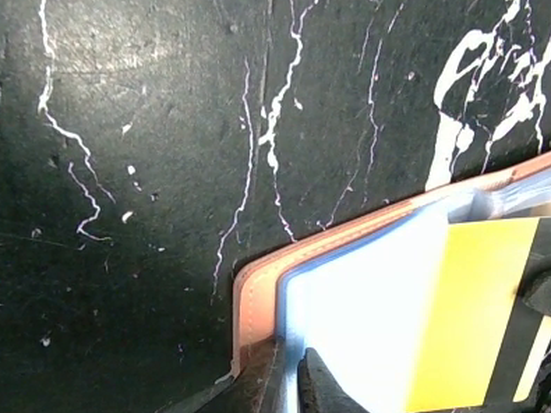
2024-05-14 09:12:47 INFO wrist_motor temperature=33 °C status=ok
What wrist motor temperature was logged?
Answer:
The logged wrist motor temperature was 33 °C.
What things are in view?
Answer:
A marbled surface, an orange-rimmed tray or case, a yellow and black item, and dark gripper tips.
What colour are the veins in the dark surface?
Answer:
The veins are white.
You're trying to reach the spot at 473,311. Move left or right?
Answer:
Should be right.
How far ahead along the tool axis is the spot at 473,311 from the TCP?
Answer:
The spot at 473,311 is 31mm ahead.
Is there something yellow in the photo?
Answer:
Yes, at the right.
